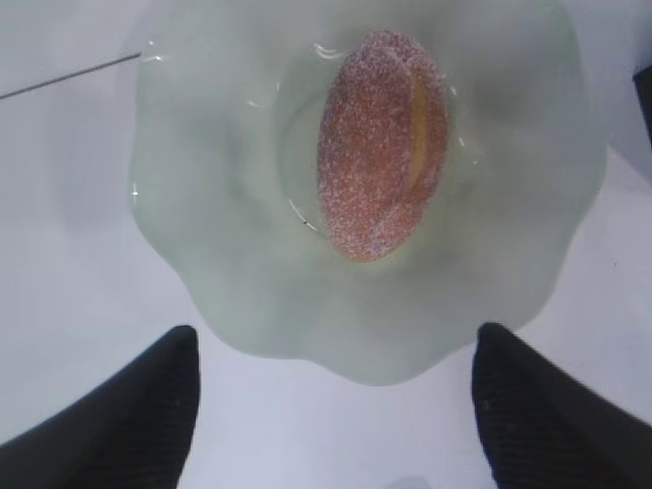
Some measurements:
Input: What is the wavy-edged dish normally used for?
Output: Serving or holding food
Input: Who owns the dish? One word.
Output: Unknown
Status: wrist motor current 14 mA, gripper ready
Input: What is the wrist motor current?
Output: 14 mA
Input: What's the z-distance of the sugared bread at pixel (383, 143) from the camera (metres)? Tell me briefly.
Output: 0.220 m, roughly.
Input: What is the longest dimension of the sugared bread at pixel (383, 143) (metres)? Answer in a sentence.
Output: My estimate is 0.113 m.
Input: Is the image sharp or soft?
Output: Somewhat soft, with blurry dark fingers
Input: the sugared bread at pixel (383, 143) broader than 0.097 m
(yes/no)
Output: No
